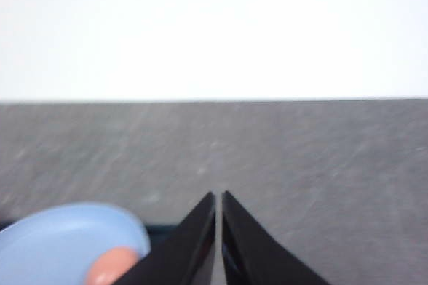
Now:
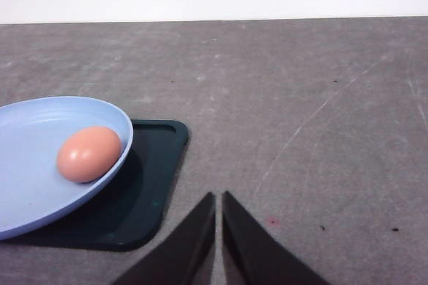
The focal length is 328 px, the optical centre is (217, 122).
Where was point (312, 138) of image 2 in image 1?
[303, 242]
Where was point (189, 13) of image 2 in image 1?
[185, 95]
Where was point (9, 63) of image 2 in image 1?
[21, 153]
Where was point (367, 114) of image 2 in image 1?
[349, 214]
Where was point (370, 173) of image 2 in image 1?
[353, 281]
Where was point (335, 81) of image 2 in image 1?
[319, 175]
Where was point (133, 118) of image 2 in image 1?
[144, 221]
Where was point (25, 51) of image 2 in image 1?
[35, 139]
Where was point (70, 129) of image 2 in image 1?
[89, 238]
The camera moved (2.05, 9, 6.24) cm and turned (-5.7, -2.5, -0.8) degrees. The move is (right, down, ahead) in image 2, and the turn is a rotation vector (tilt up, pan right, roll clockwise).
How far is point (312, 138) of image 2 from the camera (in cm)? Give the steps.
Same point in image 1: (303, 242)
Lens distortion: small
Corrected for the turn = (303, 242) rotated by (5.7, 2.5, 0.8) degrees = (314, 209)
Shift in y = 209 - 138 = 71 px
Pixels from centre = 209 - 122 = 87 px
Depth = (focal length * move down - pixels from centre * move ahead) / shift = (328 * 9 - 87 * 6.24) / 71 = (2952 - 542.88) / 71 = 2409.12 / 71 = 33.9 cm
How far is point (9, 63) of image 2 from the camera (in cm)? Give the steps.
Same point in image 1: (21, 153)
Lens distortion: small
Corrected for the turn = (21, 153) rotated by (5.7, 2.5, 0.8) degrees = (40, 117)
Shift in y = 117 - 63 = 54 px
Pixels from centre = 117 - 122 = -5 px
Depth = (focal length * move down - pixels from centre * move ahead) / shift = (328 * 9 - (-5) * 6.24) / 54 = (2952 - (-31.2)) / 54 = 2983.2 / 54 = 55.2 cm
